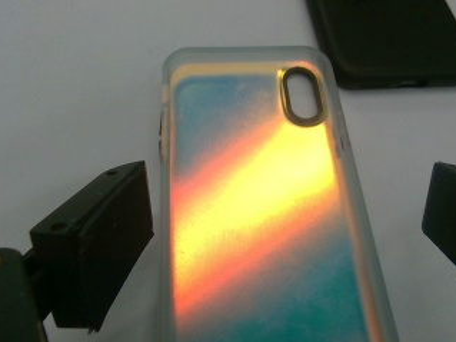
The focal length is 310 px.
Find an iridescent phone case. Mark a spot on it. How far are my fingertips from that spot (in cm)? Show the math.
Where the fingertips would meet: pixel (282, 177), depth ≈ 11.2 cm
Iridescent phone case: pixel (272, 279), depth ≈ 10.9 cm
Ahead = object depth - fingertip depth = 10.9 - 11.2 = -0.3 cm
Right of the fingertips ≈ -0.4 cm
Down from the fingertips ≈ 3.6 cm
Distance = √(ahead² + right² + down²) = √((-0.3)² + (-0.4)² + 3.6²) = 3.6 cm
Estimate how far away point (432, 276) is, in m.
0.12
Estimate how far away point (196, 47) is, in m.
0.15
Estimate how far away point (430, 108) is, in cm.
14.9
